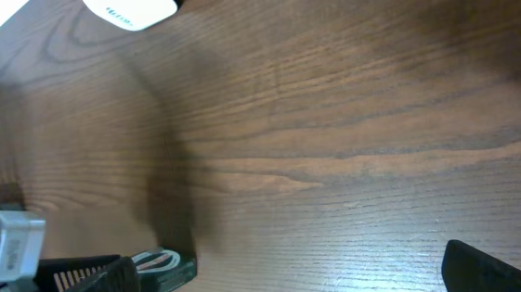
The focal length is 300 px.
Projected onto the approach axis, the distance from the fingertips to the white barcode scanner at pixel <133, 14> comes to 28.5 cm.
For pointing at the white barcode scanner at pixel <133, 14>, the required shift in the wrist image is up.
For alignment with the white barcode scanner at pixel <133, 14>, the direction of travel is left.
